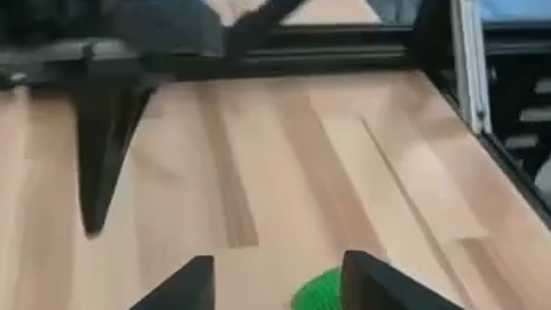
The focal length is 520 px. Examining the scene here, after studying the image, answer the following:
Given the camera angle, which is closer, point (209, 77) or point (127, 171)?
point (127, 171)

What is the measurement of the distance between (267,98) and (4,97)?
9.72 inches

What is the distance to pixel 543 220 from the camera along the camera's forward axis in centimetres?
42.8

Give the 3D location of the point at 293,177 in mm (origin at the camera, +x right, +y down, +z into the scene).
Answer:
(14, 19, 432)

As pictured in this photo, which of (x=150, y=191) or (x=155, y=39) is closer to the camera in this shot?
(x=155, y=39)

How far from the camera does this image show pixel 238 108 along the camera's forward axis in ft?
1.625

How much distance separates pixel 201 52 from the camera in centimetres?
18.7

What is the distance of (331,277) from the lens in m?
0.312

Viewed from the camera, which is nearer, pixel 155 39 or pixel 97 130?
pixel 155 39

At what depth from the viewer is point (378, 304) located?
0.085m

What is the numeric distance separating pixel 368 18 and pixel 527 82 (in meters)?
0.198

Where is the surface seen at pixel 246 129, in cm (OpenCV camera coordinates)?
(-2.7, -2.3, 47.1)

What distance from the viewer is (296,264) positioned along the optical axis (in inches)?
14.32

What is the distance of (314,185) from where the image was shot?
426 millimetres

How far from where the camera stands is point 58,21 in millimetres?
199

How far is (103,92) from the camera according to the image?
0.199m

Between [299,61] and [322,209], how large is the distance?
0.636 ft

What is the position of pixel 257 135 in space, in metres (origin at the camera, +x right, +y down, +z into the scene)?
(-0.017, -0.017, 0.467)

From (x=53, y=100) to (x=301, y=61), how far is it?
24.6cm

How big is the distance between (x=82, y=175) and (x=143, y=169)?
20.3 cm

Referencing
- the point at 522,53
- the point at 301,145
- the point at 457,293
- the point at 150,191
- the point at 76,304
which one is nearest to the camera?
the point at 76,304

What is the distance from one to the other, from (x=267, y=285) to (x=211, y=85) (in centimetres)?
23.8

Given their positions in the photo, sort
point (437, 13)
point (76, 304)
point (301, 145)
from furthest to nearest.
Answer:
point (437, 13) → point (301, 145) → point (76, 304)
